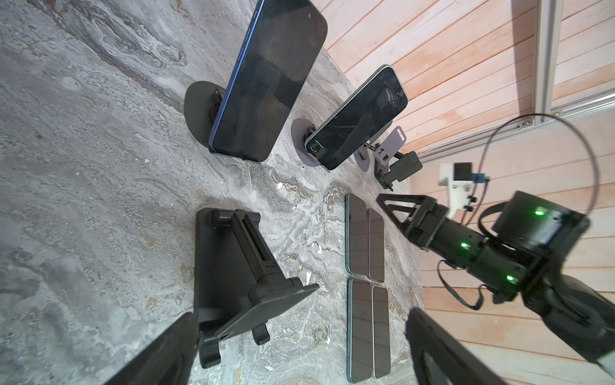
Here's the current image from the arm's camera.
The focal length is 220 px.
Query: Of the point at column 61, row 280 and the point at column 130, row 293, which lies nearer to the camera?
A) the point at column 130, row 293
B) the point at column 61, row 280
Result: B
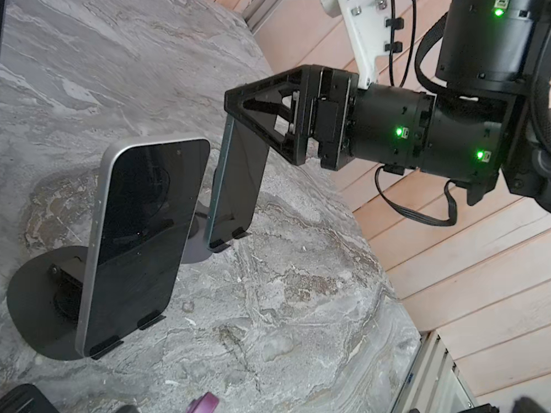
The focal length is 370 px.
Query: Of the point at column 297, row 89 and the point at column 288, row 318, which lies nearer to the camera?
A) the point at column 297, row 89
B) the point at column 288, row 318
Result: A
